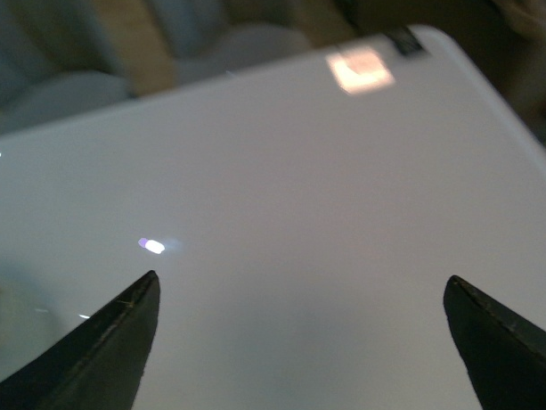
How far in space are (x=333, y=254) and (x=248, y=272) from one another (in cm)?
10.9

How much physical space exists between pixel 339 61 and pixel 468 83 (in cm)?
21.9

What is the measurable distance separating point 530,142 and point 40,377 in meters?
0.615

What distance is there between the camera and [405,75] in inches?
23.93

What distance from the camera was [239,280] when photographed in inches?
17.55

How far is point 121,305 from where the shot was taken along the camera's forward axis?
8.2cm

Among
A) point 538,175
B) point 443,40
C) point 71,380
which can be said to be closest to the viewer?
point 71,380

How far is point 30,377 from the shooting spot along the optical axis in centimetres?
6.2

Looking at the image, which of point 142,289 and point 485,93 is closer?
point 142,289

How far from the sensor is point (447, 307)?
0.100 metres

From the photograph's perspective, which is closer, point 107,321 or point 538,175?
point 107,321

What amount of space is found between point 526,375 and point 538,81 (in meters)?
1.181

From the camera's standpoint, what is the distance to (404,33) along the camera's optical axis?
66.1cm

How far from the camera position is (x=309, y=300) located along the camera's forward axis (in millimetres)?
420

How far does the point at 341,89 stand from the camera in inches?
24.09

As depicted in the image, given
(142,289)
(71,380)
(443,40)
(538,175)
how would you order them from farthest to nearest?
(443,40) > (538,175) > (142,289) > (71,380)

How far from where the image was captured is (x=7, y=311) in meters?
0.331

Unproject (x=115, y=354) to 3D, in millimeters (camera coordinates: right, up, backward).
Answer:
(-34, -32, -75)

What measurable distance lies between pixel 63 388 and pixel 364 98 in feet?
1.975

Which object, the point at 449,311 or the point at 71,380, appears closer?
the point at 71,380

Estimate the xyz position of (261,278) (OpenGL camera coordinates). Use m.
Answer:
(-0.014, -0.092, -0.443)

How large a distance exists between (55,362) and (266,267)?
389mm

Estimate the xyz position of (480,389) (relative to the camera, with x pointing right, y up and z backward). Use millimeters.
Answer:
(51, -45, -85)
